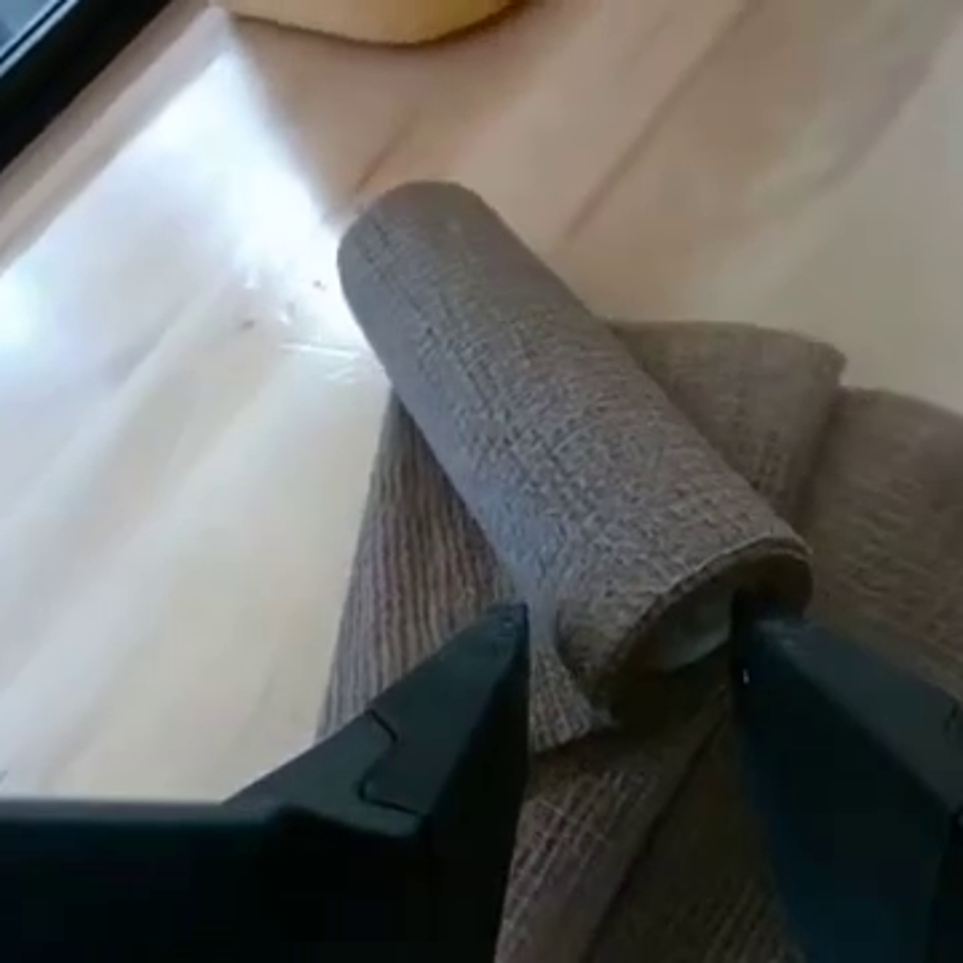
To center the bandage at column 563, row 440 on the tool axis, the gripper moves 0.7 cm left and 2.1 cm up.
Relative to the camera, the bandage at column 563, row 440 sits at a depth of 12.0 cm.
